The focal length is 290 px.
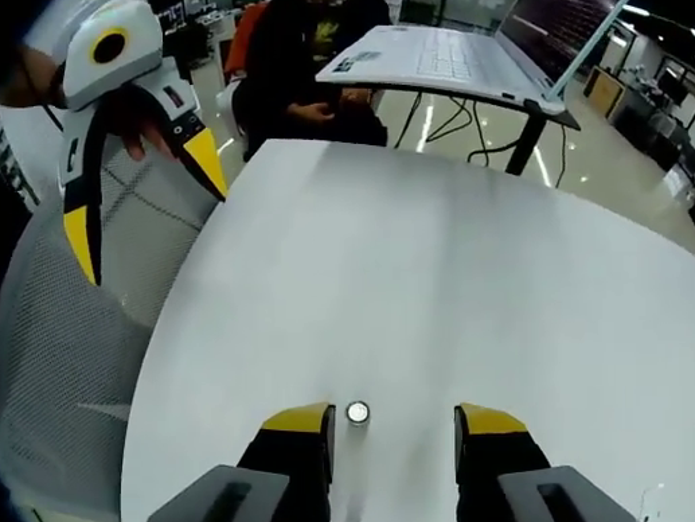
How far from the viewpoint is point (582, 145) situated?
1.936m

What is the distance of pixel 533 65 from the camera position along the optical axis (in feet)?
0.749

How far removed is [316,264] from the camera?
28.0 centimetres

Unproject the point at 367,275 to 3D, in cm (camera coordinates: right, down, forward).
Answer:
(1.9, 1.3, 27.1)

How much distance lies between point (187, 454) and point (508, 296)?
13.48 inches

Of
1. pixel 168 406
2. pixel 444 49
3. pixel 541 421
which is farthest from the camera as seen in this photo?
pixel 444 49

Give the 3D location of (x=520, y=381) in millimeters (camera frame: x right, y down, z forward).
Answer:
(152, 106, 202)

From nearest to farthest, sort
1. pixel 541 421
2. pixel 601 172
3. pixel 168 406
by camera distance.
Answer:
pixel 541 421 → pixel 168 406 → pixel 601 172

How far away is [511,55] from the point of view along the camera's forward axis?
0.287m

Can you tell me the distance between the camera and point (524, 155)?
1.464 feet

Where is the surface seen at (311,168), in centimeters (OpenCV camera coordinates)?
(-5.1, -12.4, 36.8)

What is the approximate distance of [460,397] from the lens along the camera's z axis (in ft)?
0.658

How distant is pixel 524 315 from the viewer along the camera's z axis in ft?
0.783

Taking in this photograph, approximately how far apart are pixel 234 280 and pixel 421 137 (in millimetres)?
1751

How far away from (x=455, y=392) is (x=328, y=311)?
130 millimetres

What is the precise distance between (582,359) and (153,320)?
0.477 meters

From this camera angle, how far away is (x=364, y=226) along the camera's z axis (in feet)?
1.005

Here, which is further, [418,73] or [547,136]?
[547,136]

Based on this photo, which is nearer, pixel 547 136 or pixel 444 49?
pixel 444 49

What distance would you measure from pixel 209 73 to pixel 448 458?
4.754 m

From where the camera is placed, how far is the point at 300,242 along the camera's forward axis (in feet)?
0.974

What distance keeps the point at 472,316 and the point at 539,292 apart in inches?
3.58
